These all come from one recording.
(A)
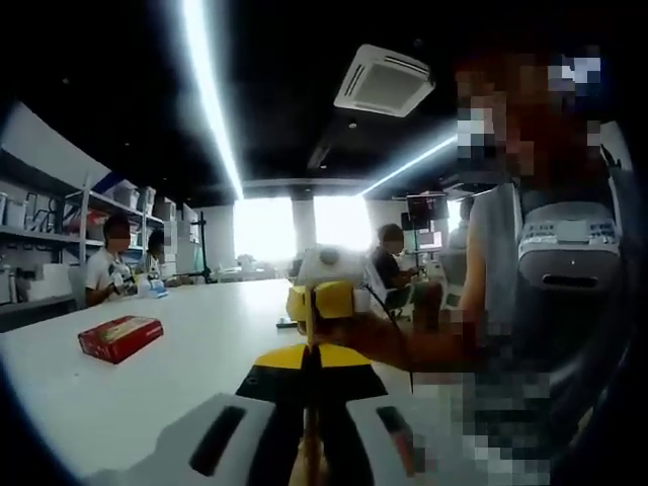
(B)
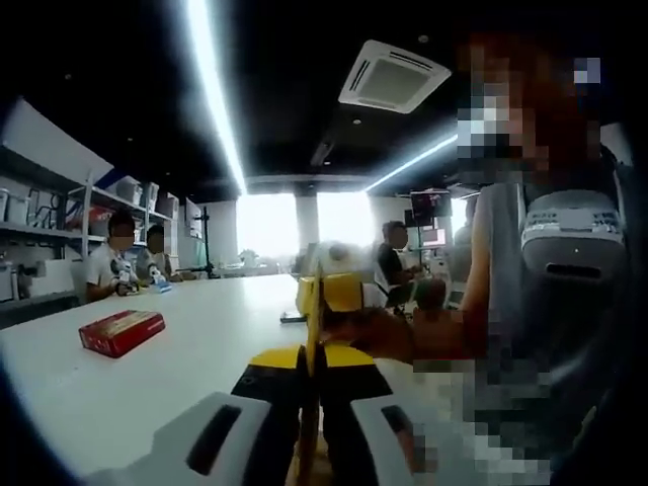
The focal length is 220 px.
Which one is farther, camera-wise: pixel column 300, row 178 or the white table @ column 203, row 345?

Pixel column 300, row 178 is the more distant one.

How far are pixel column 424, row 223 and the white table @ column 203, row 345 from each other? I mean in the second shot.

I'd say 299 cm.

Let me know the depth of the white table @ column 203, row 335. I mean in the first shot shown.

Depth: 50 cm.

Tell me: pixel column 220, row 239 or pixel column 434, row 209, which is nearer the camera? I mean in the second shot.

Pixel column 434, row 209, it seems.

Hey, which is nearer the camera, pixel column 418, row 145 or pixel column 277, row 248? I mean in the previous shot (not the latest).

Pixel column 418, row 145.

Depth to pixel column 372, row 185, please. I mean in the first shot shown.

528 cm from the camera.

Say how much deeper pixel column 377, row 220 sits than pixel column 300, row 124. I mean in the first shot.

Around 265 cm, I think.

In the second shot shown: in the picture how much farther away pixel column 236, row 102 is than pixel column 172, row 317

By about 157 cm.

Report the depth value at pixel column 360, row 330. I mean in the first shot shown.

Maybe 24 cm.

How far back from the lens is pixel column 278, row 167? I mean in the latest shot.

It's about 457 cm away.

